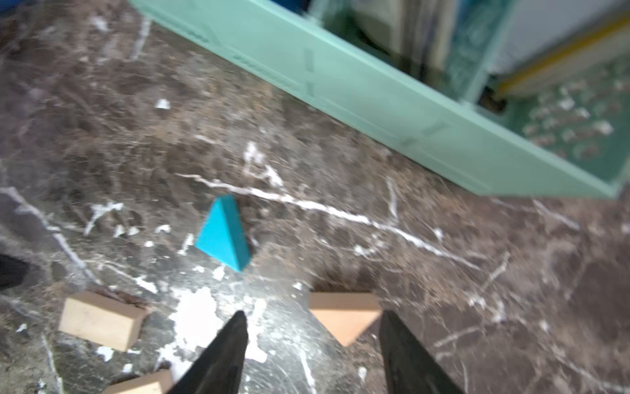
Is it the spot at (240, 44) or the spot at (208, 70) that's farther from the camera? The spot at (208, 70).
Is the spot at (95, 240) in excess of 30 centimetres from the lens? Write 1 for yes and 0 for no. 0
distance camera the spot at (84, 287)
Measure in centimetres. About 20.2 centimetres.
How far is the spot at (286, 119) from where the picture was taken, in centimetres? About 19.3 centimetres.
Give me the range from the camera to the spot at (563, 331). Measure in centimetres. About 20.1 centimetres.
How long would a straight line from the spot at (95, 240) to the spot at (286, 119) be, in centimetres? About 20.1 centimetres.
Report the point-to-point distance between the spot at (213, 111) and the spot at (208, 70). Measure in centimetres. About 3.2 centimetres.
